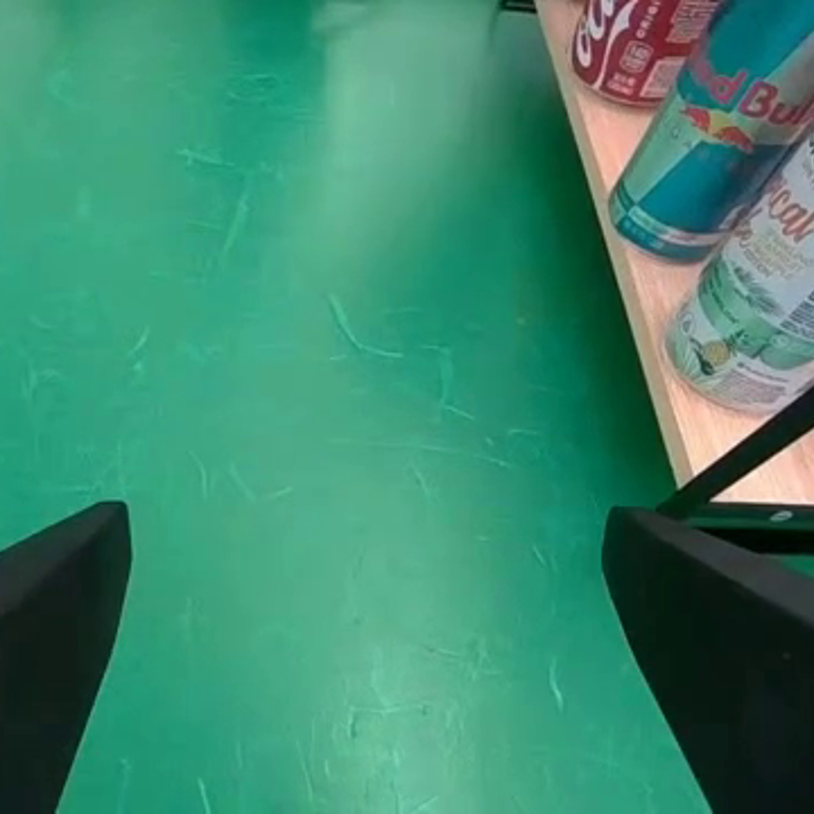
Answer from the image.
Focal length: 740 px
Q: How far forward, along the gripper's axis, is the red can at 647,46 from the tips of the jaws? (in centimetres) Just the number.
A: 30.4
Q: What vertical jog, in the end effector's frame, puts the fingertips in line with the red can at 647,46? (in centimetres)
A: up: 9.8
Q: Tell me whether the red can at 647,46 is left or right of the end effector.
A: right
